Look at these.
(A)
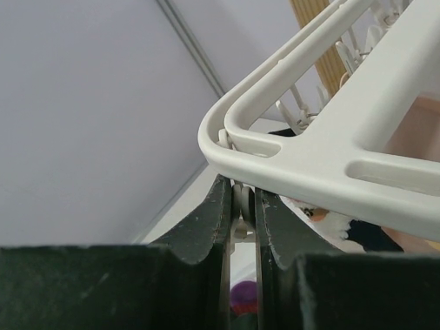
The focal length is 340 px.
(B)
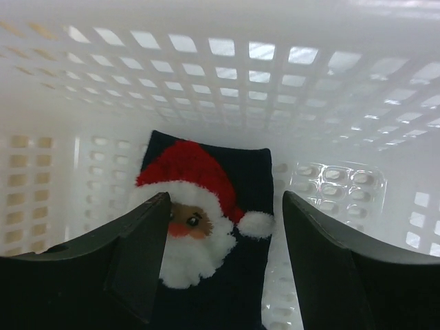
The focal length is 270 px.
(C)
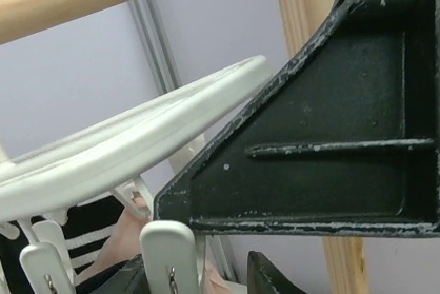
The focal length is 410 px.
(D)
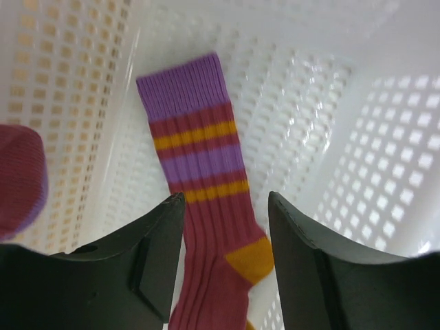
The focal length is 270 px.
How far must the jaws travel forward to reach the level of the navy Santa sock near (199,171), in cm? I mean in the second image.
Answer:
About 1.0 centimetres, forward only.
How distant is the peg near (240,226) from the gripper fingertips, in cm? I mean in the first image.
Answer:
approx 2.4 centimetres
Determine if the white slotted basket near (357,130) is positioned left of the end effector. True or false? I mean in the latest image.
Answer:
false
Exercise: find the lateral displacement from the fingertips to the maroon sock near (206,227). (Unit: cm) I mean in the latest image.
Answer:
Best guess: 1.7 centimetres left.
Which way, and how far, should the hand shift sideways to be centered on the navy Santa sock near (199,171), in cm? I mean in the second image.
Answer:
Approximately 1.4 centimetres left.
